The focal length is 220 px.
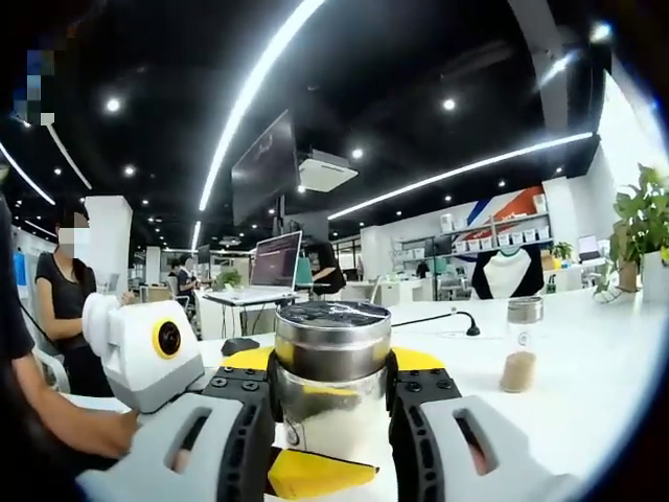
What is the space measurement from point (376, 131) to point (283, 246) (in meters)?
2.79

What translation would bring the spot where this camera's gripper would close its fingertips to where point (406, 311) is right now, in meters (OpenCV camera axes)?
(0.325, 0.221, 0.814)

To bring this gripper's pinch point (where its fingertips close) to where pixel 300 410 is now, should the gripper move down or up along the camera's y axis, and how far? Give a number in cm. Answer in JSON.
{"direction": "down", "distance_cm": 2.0}

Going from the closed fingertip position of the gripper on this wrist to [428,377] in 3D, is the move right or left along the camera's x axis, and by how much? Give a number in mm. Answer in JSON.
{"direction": "right", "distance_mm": 26}

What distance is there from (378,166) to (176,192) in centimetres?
429.9

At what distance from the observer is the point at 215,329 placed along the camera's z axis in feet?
5.75

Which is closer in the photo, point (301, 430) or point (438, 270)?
point (301, 430)

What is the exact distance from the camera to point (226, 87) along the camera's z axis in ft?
5.76

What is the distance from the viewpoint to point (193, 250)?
5.56 m

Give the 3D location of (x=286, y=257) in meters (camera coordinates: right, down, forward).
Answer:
(-0.180, 0.029, 0.864)

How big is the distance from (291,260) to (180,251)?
636.4cm

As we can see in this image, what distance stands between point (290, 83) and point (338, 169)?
155.3cm

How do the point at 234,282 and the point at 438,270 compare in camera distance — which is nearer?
the point at 234,282

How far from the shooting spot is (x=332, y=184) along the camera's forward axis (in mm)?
3706

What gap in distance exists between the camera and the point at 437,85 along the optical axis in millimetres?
1858

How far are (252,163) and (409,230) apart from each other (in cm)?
518.7

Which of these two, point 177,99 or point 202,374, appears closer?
point 202,374

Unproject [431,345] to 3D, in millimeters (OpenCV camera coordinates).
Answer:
(225, 217, 434)

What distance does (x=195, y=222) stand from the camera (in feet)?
17.56

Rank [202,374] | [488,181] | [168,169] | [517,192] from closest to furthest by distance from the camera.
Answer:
[202,374] < [168,169] < [517,192] < [488,181]

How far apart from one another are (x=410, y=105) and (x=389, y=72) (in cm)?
63.5

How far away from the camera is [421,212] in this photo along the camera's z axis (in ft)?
17.77

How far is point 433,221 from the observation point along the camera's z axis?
17.072ft

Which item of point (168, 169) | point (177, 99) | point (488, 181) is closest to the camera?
point (177, 99)

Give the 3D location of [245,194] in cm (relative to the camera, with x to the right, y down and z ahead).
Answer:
(-42.7, -27.7, 99.9)

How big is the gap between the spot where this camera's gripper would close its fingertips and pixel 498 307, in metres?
0.84

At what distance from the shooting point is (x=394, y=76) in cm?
184.6
